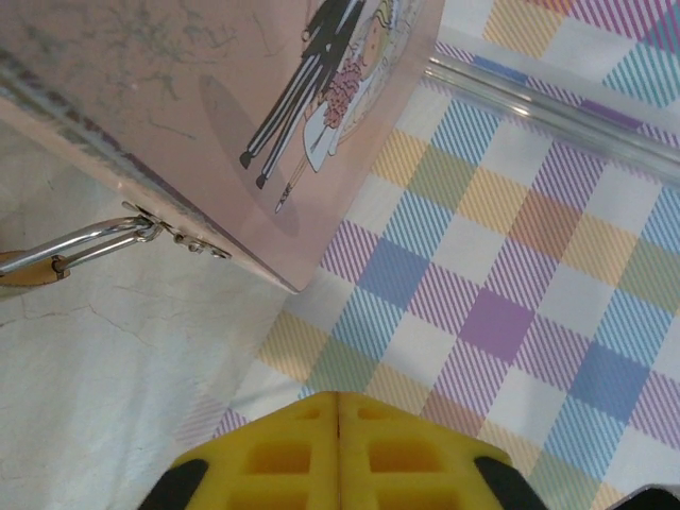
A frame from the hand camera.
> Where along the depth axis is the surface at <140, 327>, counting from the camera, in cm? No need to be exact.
Looks like 27 centimetres.
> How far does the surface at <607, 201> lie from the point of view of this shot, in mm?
Estimated at 648 millimetres.
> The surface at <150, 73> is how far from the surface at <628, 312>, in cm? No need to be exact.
About 74 centimetres apart.
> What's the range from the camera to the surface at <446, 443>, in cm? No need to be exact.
Estimated at 7 centimetres.
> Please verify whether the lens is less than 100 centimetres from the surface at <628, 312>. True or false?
true
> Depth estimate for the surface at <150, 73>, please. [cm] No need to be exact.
6 centimetres.
